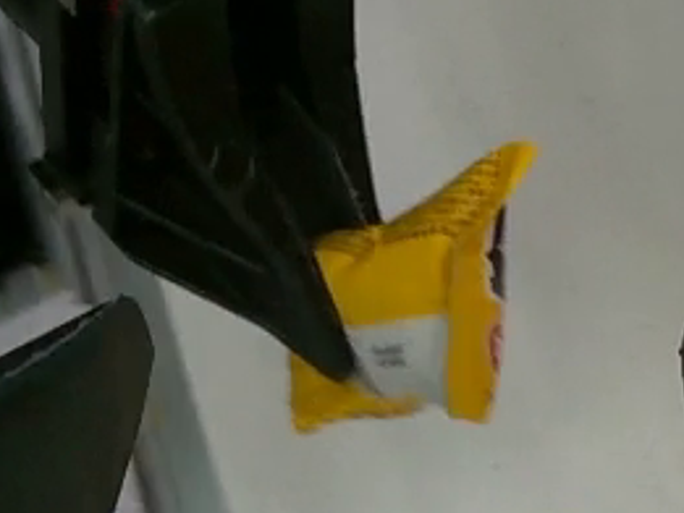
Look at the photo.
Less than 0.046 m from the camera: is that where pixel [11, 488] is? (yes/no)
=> no
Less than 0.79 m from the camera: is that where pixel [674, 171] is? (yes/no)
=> yes
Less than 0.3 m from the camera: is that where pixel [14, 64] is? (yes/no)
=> no
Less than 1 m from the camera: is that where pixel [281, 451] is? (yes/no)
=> yes
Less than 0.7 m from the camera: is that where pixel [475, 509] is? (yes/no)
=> yes
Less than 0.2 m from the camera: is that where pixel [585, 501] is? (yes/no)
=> no
